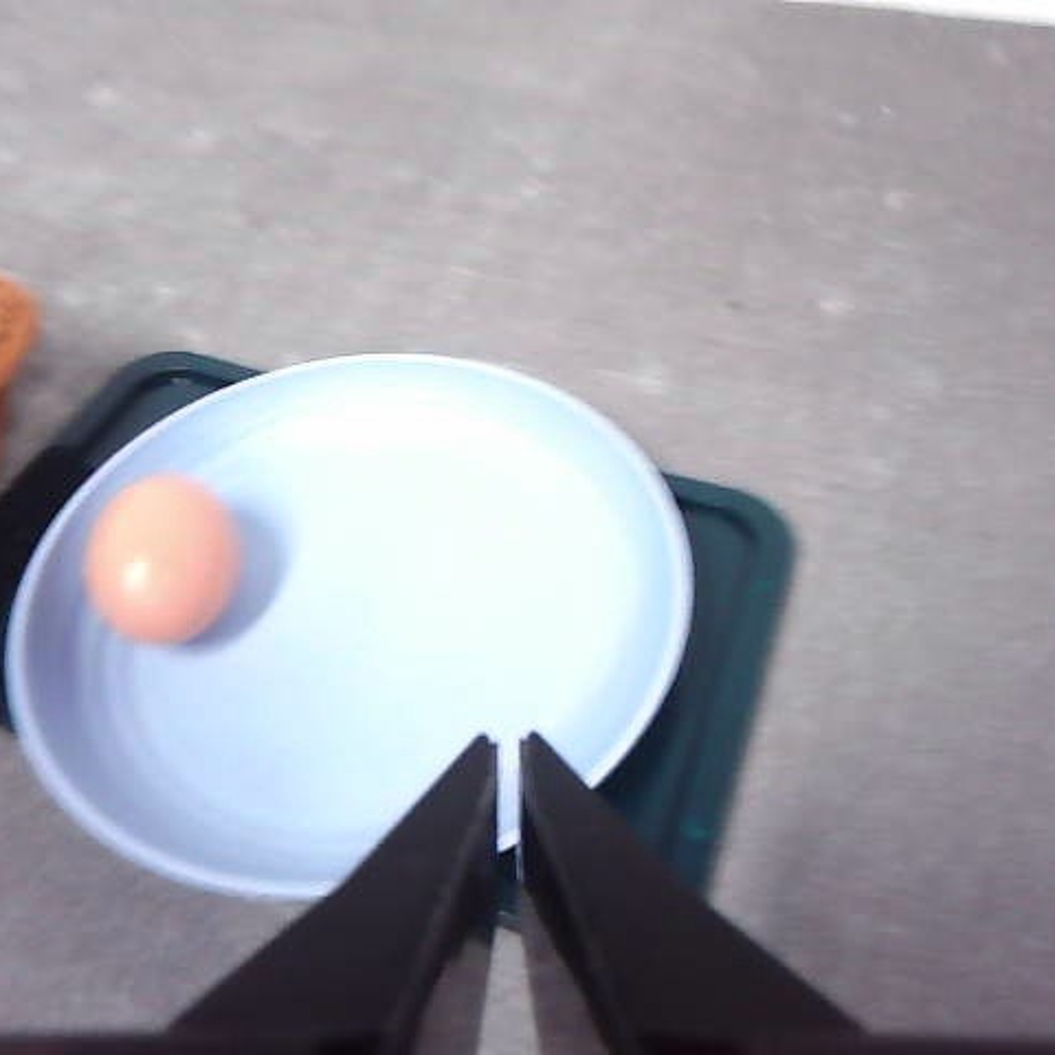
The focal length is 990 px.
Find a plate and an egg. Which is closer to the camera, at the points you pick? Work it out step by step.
Plate: at (469, 559), depth ≈ 32.8 cm
Egg: at (165, 548), depth ≈ 28.6 cm
Comparison: 28.6 < 32.8
Answer: egg
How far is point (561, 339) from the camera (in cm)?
40.9
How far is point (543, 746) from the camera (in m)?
0.12
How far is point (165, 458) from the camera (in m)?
0.34
